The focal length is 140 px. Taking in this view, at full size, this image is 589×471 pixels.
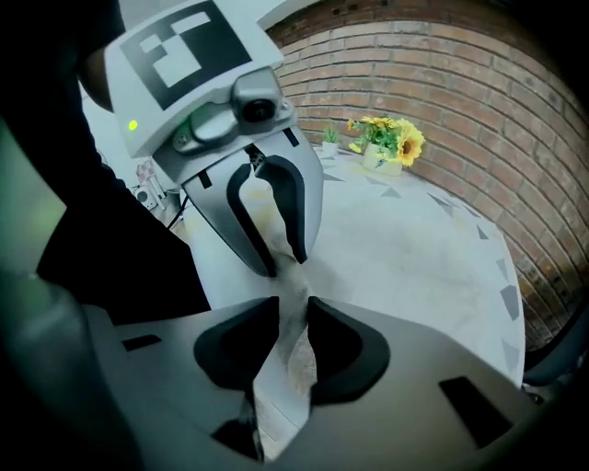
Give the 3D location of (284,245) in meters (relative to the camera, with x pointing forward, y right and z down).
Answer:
(0.170, -0.014, 0.016)

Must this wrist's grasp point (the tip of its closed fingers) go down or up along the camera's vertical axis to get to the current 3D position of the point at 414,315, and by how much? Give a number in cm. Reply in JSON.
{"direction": "down", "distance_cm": 2.9}

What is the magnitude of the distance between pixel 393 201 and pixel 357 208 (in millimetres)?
95

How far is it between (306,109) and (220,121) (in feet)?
2.23

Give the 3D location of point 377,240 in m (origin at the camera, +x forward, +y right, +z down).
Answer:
(0.173, 0.110, 0.011)

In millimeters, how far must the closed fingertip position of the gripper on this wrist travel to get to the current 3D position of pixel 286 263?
34

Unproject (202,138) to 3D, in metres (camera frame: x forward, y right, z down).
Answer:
(0.072, -0.063, -0.063)

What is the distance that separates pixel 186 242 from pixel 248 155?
0.17m

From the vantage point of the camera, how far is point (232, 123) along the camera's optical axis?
0.07 meters

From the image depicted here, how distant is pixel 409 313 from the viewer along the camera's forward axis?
0.10 meters

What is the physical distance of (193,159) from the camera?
0.08 metres

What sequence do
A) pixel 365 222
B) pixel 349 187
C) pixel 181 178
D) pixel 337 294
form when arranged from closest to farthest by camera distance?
1. pixel 181 178
2. pixel 337 294
3. pixel 365 222
4. pixel 349 187

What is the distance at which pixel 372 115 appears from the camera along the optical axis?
0.36 m

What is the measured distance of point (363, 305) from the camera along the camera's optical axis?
4.48 inches

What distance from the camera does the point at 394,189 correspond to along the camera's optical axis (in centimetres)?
28.6

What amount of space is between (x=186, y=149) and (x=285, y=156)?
0.08 m

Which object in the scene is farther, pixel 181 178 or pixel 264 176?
pixel 264 176

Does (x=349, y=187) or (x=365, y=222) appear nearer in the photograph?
(x=365, y=222)

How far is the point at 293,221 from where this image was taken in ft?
0.40

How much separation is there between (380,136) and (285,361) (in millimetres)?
484

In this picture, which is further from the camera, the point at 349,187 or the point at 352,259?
the point at 349,187

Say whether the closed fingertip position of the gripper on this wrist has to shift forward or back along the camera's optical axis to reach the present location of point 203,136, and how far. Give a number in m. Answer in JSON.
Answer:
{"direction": "back", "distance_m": 0.034}

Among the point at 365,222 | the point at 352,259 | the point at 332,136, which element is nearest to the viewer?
the point at 352,259

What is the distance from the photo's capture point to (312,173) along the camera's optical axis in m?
0.12

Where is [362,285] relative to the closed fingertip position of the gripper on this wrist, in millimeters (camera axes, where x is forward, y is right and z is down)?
(22, 74, 1)

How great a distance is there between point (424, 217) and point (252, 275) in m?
0.31

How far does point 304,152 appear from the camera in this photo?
11.0 centimetres
